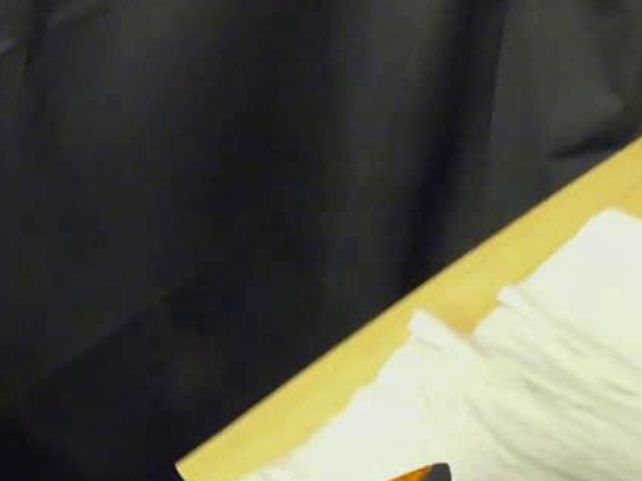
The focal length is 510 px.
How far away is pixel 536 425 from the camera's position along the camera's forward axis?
22.2cm

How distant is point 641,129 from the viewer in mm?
507

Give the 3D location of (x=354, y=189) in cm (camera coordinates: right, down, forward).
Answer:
(3.9, -7.0, 60.9)

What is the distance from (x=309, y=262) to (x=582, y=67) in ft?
1.434

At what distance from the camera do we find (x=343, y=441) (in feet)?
0.825

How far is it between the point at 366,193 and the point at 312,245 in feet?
0.334

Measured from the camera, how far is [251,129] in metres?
0.559

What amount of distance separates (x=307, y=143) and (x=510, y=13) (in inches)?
11.95

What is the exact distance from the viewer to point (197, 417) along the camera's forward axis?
66.4 centimetres

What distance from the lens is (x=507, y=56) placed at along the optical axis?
564 mm

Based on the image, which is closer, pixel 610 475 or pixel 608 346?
pixel 610 475

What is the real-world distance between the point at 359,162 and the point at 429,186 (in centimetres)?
10.2

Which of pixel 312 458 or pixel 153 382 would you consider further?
pixel 153 382

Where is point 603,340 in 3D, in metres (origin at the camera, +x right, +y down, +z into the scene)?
(0.160, 0.068, 0.249)

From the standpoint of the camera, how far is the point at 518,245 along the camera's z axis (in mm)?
340

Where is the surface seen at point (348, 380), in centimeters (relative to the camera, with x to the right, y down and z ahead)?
(1.1, 9.1, 28.3)

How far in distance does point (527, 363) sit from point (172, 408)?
539 mm

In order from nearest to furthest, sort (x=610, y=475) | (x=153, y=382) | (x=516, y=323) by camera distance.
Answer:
(x=610, y=475) < (x=516, y=323) < (x=153, y=382)

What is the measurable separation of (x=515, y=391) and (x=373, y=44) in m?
0.444

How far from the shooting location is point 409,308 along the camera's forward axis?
1.032 ft

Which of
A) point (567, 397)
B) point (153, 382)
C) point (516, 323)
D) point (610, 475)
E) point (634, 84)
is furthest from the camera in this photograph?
point (153, 382)

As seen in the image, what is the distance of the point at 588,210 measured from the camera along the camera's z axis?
356mm

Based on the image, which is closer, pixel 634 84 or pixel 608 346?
pixel 608 346
